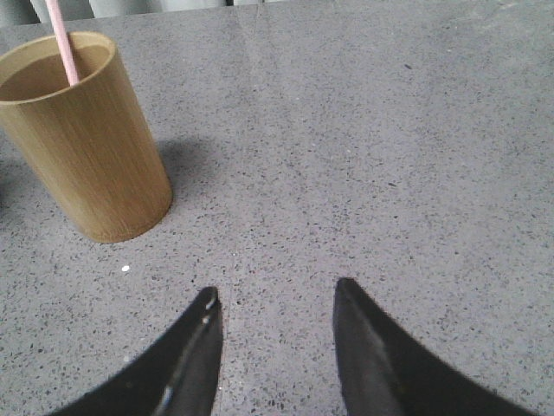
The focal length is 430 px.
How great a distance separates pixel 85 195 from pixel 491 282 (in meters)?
0.27

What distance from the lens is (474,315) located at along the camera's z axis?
257 millimetres

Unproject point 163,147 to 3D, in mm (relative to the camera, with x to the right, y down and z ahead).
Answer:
(-103, -46, 395)

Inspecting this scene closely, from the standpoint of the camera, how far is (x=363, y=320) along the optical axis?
89 mm

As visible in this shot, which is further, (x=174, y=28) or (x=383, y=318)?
(x=174, y=28)

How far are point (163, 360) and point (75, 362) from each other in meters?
0.22

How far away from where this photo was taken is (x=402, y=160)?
353 mm

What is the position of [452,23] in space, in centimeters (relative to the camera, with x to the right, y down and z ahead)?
(20.6, -20.1, 49.8)

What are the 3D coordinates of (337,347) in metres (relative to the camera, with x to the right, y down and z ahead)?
(0.016, 0.038, 0.109)

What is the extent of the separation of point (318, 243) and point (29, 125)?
0.19 m

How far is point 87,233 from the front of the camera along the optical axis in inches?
12.54

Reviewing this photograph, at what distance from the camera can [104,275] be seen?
304 millimetres

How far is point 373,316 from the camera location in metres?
0.09

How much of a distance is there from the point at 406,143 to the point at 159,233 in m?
0.22

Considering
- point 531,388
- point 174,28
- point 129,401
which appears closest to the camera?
point 129,401

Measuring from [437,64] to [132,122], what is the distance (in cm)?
32.2

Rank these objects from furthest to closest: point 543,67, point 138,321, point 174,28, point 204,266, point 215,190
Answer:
point 174,28 > point 543,67 > point 215,190 > point 204,266 > point 138,321

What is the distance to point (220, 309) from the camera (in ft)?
0.33

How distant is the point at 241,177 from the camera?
0.36 meters

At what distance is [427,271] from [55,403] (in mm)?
239

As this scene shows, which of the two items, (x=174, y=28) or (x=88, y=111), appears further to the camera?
(x=174, y=28)

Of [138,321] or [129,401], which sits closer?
[129,401]

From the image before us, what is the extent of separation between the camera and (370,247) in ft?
0.98
